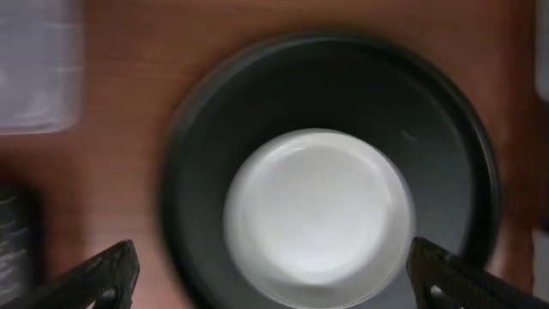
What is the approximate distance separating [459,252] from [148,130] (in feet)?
1.185

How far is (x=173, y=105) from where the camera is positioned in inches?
11.75

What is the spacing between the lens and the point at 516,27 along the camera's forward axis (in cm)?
30.0

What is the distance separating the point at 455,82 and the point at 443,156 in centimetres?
8.1

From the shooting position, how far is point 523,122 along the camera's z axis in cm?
30.2

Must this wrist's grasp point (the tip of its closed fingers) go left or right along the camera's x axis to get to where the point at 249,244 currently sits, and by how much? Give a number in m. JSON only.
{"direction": "left", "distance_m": 0.027}

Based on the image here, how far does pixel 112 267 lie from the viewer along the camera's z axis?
0.080m

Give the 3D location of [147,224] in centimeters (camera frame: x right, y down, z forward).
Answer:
(-14.0, 7.5, 30.1)

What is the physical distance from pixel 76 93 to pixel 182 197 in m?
0.161

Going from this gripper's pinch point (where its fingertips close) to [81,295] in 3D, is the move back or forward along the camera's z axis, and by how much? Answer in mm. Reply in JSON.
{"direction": "back", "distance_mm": 27}

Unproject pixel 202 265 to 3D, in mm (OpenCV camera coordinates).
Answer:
(-78, 118, 299)

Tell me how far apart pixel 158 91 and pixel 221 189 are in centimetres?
12.5

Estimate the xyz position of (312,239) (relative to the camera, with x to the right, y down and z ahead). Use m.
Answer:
(0.039, 0.088, 0.295)

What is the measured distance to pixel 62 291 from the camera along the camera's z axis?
0.063 meters

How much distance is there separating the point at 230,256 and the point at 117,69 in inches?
9.20

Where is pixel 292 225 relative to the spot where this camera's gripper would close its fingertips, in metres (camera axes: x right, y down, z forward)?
(0.019, 0.039, 0.197)

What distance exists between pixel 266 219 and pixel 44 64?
0.939 feet

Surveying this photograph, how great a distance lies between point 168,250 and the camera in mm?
293

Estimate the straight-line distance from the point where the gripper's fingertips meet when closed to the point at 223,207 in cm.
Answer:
21.1

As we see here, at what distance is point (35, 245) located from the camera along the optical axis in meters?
0.294

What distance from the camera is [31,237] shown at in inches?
11.49

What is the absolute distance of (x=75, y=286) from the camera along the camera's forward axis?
0.066 m
